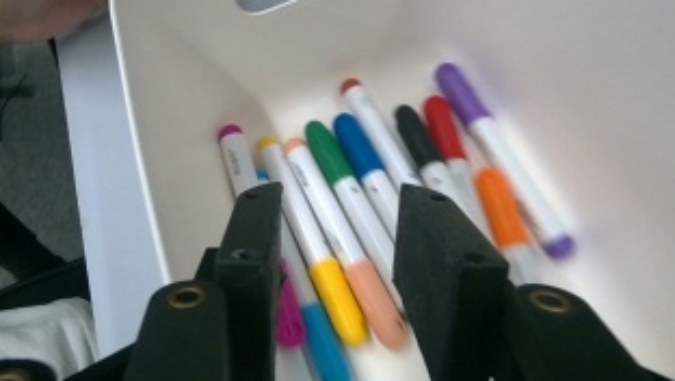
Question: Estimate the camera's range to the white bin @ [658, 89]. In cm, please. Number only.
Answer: 19.2

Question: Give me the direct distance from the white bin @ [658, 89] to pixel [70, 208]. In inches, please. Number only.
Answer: 45.2

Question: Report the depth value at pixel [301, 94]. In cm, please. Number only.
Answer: 29.9

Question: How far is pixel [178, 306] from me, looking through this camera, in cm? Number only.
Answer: 6.5

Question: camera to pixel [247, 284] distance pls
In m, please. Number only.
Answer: 0.073

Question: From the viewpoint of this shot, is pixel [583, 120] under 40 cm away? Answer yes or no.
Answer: yes

